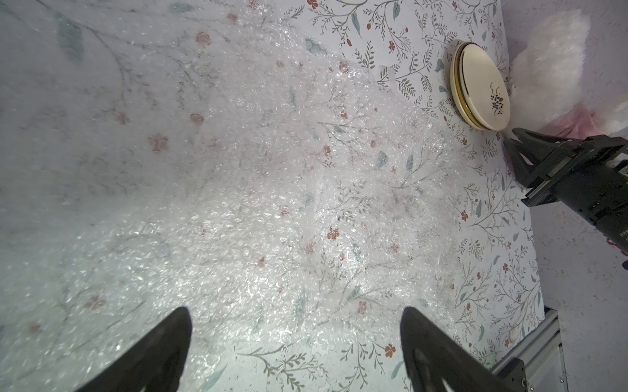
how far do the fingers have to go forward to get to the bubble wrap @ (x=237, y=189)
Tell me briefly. The gripper's remaining advance to be level with the bubble wrap @ (x=237, y=189) is 0.127 metres.
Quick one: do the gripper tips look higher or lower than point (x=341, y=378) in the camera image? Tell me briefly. The gripper tips are higher in the camera image.
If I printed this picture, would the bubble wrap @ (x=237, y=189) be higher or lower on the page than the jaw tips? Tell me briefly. In the picture, the bubble wrap @ (x=237, y=189) appears higher than the jaw tips.
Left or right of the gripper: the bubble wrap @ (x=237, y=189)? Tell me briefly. The lateral correction needed for the bubble wrap @ (x=237, y=189) is to the left.
